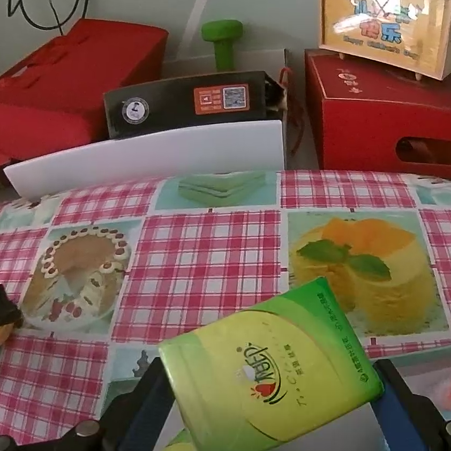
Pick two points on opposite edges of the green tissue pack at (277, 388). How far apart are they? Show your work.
True size ≈ 4.5 cm
Opposite edges: (244, 309), (297, 437)
Apparent size = √((297 − 244)² + (437 − 309)²) = 139 px
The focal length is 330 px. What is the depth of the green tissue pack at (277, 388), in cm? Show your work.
Depth = focal length × true size / apparent size = 330 × 4.5 / 139 = 10.7 cm
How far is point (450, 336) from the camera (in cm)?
20.4
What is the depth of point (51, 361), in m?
0.21
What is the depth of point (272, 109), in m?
0.33
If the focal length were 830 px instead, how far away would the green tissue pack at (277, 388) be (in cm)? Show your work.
Depth = focal length × true size / apparent size = 830 × 4.5 / 139 = 26.9 cm
